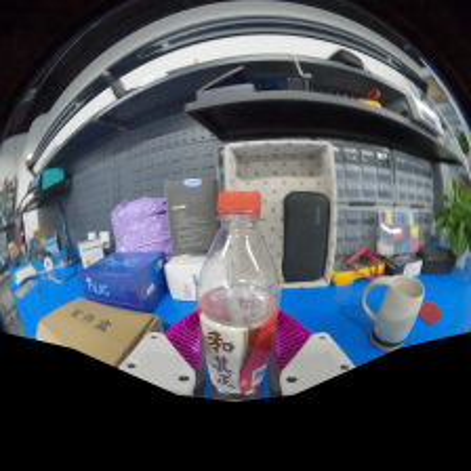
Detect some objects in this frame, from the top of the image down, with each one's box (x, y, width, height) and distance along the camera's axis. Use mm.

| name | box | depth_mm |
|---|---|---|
| beige fabric storage bin | [223, 139, 113, 149] | 440 |
| dark gray box | [164, 179, 55, 75] | 447 |
| red round lid | [219, 191, 42, 28] | 100 |
| black rectangular case | [282, 191, 48, 91] | 380 |
| purple plastic bag | [111, 198, 61, 61] | 471 |
| white box | [78, 240, 27, 29] | 621 |
| blue box | [80, 252, 88, 61] | 300 |
| white box | [164, 254, 42, 47] | 390 |

